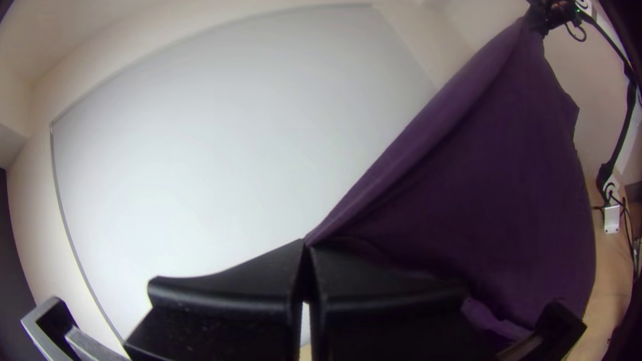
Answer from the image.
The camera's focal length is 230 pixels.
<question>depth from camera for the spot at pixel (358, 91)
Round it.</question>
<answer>35 inches</answer>
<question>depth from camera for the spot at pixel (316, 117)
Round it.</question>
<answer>33 inches</answer>
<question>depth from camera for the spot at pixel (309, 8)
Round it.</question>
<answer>36 inches</answer>
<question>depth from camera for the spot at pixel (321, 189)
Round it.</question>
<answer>31 inches</answer>
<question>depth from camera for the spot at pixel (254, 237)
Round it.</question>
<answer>28 inches</answer>
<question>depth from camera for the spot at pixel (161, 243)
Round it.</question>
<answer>26 inches</answer>
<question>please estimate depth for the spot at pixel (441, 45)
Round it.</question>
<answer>44 inches</answer>
